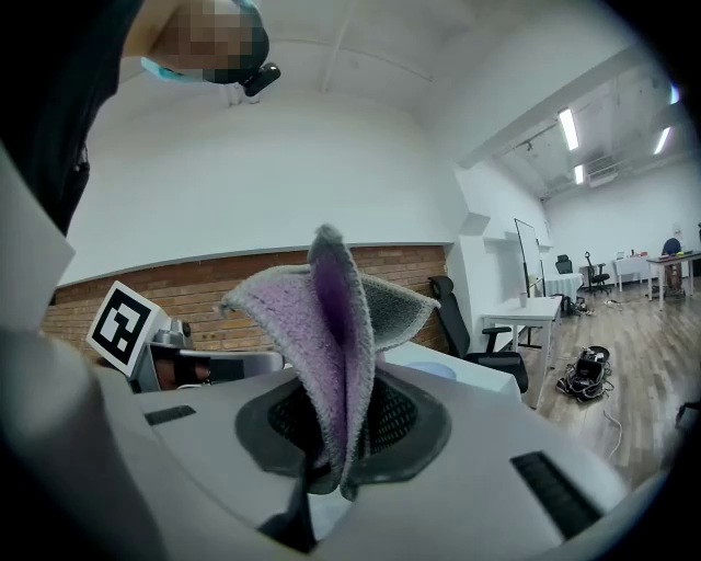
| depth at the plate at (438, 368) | 0.574 m |
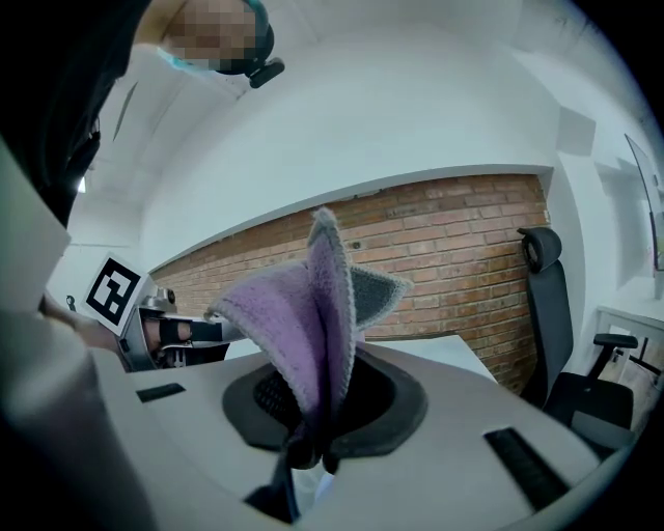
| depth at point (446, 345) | 0.463 m |
